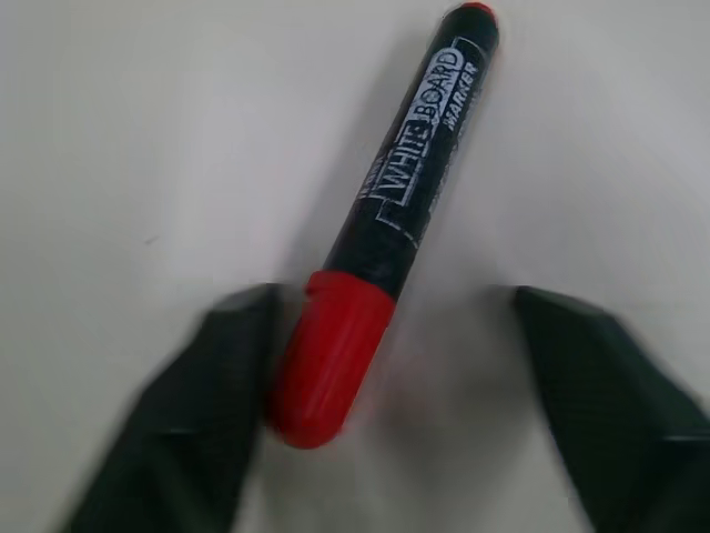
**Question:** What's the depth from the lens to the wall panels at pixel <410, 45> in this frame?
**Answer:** Not in the image

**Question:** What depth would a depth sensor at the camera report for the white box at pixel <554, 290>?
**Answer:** White box not visible

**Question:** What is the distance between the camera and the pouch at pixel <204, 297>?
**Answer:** Can't see any pouch

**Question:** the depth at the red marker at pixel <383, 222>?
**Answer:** 90 millimeters

